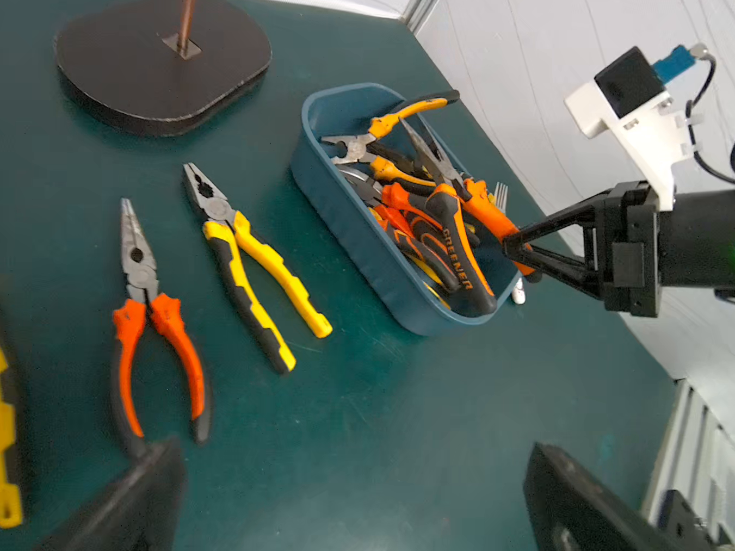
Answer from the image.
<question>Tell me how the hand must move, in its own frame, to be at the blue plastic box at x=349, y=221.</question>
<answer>left: 0.6cm, down: 2.7cm, forward: 23.4cm</answer>
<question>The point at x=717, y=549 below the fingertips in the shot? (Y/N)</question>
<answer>Y</answer>
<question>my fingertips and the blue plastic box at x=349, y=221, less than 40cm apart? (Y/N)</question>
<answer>Y</answer>
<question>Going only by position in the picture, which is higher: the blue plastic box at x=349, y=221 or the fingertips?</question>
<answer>the blue plastic box at x=349, y=221</answer>
